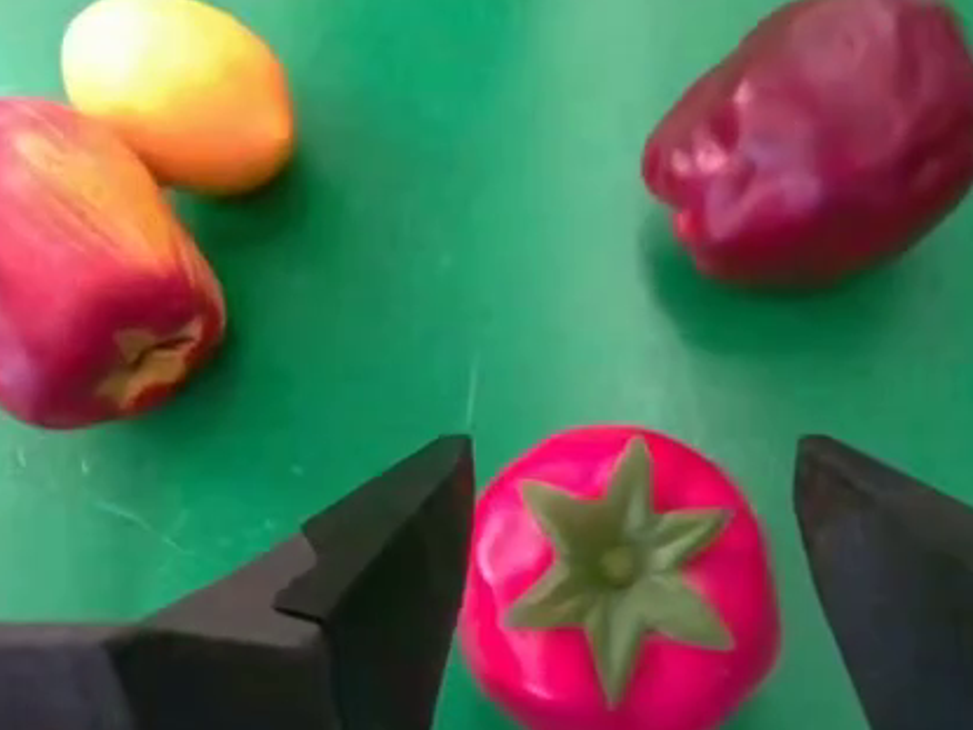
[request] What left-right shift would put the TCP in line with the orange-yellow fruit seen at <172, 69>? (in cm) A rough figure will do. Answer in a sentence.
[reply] Lining my fingers up with the orange-yellow fruit seen at <172, 69> takes a sideways move of 13cm to the left.
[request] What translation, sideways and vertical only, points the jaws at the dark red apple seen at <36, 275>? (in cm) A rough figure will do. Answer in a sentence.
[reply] To center the dark red apple seen at <36, 275> on the tool axis, the gripper moves 14cm to the left and 1cm up.
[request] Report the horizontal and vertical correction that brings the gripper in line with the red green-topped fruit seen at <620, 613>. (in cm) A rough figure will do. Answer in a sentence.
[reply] Lining the jaws up with the red green-topped fruit seen at <620, 613> requires a translation of 0cm to the left and 4cm down.
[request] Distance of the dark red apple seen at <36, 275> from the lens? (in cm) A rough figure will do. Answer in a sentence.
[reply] The depth of the dark red apple seen at <36, 275> is 18cm.
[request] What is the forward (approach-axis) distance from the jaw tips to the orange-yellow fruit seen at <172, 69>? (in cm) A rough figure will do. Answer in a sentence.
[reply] Looking down the gripper's axis, the fingertips are behind the orange-yellow fruit seen at <172, 69> by 14cm.
